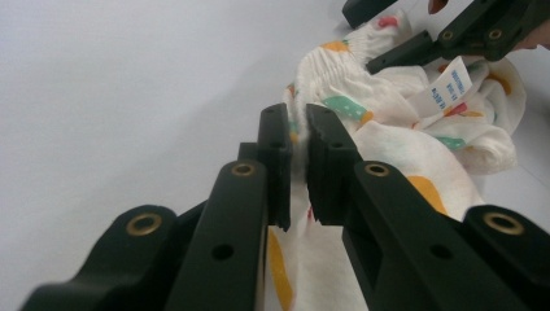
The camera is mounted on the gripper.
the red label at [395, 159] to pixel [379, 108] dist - not in this picture
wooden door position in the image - wooden door not found
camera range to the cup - not visible
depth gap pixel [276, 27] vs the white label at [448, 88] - 46 millimetres
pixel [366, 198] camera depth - 68 millimetres
